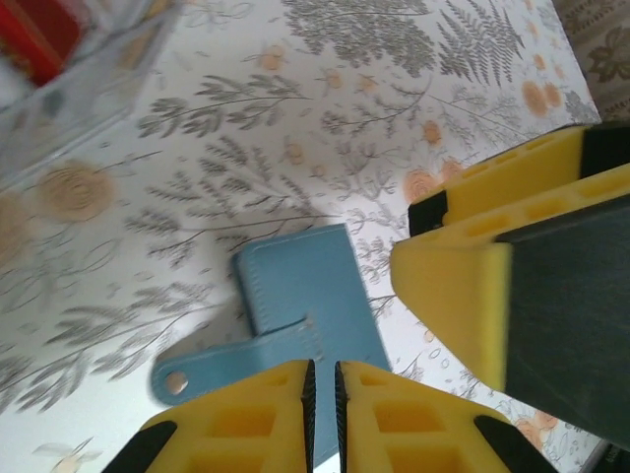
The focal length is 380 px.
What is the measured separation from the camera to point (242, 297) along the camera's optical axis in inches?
7.99

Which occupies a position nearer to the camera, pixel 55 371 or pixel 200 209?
pixel 55 371

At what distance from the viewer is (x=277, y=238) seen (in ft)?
0.647

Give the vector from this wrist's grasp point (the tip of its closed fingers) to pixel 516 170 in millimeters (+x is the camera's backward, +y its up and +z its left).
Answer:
(-37, 57, -66)

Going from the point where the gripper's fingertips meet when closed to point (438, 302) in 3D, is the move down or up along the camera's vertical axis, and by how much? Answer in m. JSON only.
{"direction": "up", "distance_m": 0.019}

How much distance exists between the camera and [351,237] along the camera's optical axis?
24.6cm

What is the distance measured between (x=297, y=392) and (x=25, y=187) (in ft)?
0.536

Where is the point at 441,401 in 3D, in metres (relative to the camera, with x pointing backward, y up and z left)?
(-0.068, -0.029, -0.022)

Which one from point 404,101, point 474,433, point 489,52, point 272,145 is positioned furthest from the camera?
point 489,52

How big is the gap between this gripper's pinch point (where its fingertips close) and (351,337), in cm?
11.7

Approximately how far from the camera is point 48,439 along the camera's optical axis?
152mm

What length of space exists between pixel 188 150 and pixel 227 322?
9.4 cm

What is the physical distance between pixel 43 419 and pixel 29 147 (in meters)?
0.114

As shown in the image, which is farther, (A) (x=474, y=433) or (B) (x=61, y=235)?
(B) (x=61, y=235)

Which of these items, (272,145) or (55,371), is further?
(272,145)

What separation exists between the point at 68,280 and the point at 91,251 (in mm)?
15

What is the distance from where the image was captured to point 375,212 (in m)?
0.260

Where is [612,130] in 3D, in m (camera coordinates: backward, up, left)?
(-0.117, 0.033, -0.091)

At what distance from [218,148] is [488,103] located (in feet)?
0.879

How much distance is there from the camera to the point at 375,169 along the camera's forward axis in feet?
0.880

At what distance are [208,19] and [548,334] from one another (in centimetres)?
24.2

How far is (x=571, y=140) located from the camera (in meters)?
0.122

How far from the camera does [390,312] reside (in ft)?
0.813

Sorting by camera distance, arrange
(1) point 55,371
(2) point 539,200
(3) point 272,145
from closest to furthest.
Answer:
1. (2) point 539,200
2. (1) point 55,371
3. (3) point 272,145

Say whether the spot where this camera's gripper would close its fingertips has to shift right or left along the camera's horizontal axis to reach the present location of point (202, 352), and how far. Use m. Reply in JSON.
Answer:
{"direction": "left", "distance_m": 0.056}

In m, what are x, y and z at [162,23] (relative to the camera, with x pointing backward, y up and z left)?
(-0.155, 0.087, 0.063)

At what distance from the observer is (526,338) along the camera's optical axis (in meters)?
0.077
